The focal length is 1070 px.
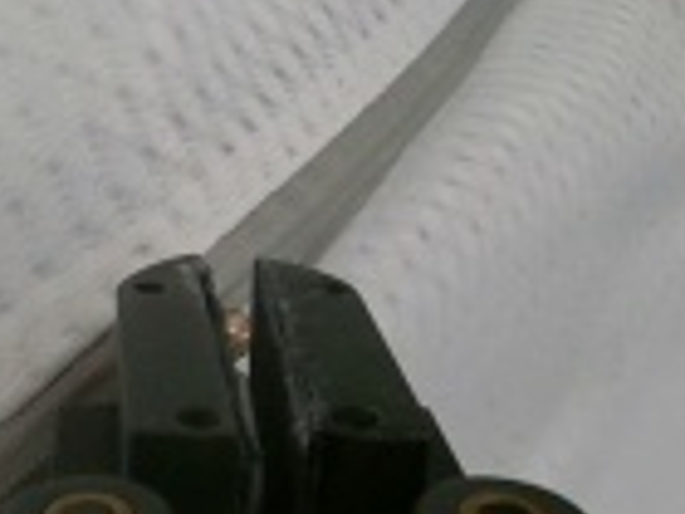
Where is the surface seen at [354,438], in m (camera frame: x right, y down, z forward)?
(0.001, 0.014, 0.082)

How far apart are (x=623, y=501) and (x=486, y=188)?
7.7 cm

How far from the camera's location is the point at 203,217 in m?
0.164

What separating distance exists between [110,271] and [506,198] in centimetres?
9.4

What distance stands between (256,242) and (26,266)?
0.048 metres

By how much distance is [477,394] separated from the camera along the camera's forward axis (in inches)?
7.88

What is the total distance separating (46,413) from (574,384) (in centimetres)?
13.2

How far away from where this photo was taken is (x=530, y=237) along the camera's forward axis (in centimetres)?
21.8

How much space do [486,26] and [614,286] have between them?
0.062 m

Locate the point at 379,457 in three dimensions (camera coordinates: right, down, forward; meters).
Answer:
(0.003, 0.015, 0.082)

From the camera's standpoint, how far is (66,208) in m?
0.141

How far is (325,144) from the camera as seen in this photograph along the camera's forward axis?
190mm

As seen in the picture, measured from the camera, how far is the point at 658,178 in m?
0.263

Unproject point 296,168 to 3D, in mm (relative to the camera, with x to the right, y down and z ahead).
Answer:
(-8, -15, 183)

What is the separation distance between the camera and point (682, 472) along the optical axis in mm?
258

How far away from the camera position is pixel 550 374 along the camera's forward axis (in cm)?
22.3

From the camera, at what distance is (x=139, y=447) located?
8.0cm
